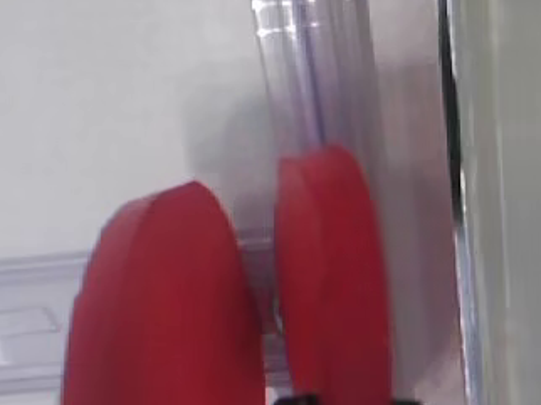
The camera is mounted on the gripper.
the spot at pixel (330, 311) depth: 0.100 metres
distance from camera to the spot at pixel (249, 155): 0.175 metres
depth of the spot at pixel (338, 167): 0.115 metres
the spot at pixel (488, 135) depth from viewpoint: 0.164 metres
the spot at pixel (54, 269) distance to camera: 0.193 metres
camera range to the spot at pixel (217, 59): 0.168 metres
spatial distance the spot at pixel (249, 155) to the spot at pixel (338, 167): 0.062 metres
